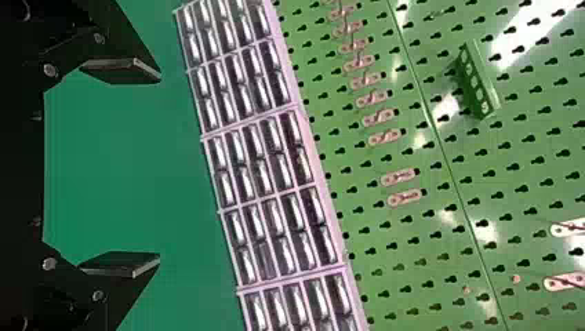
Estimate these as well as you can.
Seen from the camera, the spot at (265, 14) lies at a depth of 642 millimeters.
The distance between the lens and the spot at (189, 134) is 618 millimeters.
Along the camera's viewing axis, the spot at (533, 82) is 653 millimeters out.
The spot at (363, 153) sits 722 millimeters from the camera.
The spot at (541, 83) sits 649 millimeters from the camera.
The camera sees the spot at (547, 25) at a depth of 659 millimeters.
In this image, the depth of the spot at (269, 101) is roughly 622 millimeters.
